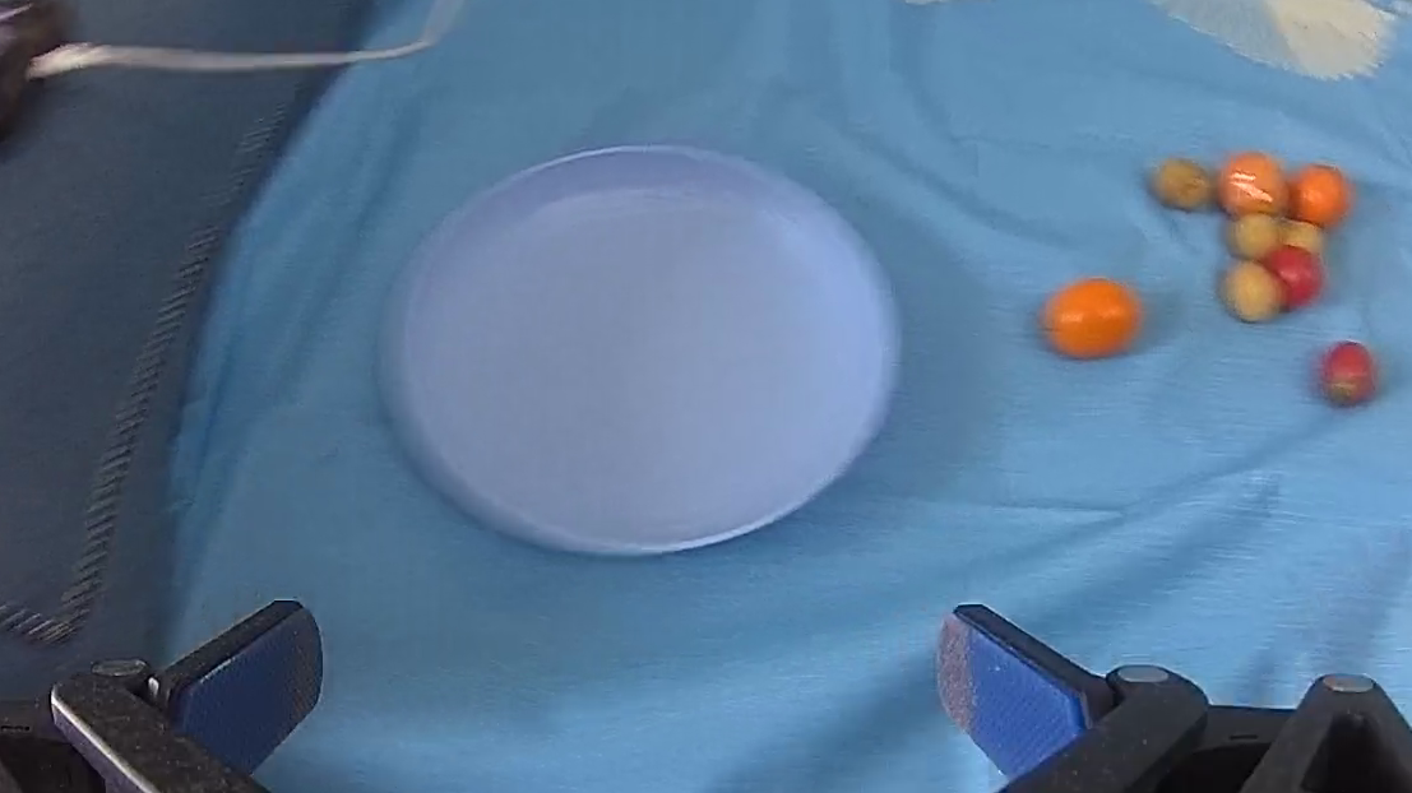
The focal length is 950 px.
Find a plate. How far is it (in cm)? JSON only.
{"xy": [638, 348], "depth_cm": 40.3}
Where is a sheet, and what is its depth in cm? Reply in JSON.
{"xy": [791, 680], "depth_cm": 31.2}
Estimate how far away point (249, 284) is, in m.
0.405
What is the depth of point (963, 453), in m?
0.368
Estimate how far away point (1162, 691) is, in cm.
8.6
